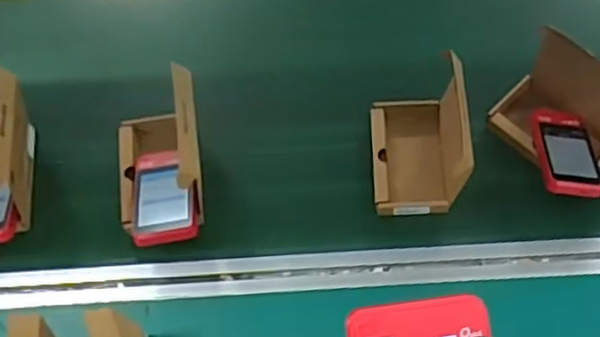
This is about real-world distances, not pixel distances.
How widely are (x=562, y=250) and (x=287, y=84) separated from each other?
773 mm

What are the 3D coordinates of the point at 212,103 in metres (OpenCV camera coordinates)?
(-0.165, -0.125, 1.391)

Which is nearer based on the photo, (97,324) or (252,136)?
(97,324)

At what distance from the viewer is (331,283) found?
736 millimetres

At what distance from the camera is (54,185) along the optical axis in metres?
0.849

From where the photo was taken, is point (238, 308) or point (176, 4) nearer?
point (238, 308)

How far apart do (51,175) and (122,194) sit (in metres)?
0.107

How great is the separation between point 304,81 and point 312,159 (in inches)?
6.53

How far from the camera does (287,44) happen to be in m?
1.374

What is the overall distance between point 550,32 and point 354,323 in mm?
601

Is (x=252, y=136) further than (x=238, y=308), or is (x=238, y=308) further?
(x=252, y=136)

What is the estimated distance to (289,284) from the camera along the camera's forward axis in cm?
73.5

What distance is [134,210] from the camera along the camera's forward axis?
2.513ft

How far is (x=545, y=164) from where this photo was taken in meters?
0.737

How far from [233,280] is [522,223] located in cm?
33.8

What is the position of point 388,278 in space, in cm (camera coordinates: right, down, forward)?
(9.6, 11.9, 73.8)

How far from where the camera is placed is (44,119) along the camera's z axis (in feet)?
2.943

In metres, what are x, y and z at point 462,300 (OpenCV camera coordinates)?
(0.072, 0.059, 0.301)

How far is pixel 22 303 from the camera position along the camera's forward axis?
0.775 meters

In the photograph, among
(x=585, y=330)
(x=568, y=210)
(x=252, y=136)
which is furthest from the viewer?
(x=252, y=136)

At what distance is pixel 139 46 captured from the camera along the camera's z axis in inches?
51.75

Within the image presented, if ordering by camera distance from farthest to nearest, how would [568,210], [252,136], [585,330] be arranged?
[252,136]
[568,210]
[585,330]

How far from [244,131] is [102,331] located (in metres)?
0.840
